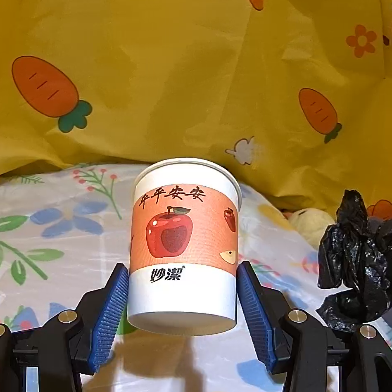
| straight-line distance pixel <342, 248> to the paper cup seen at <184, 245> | 12 cm |
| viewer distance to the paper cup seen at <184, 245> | 11 cm |
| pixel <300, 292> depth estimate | 28 cm |
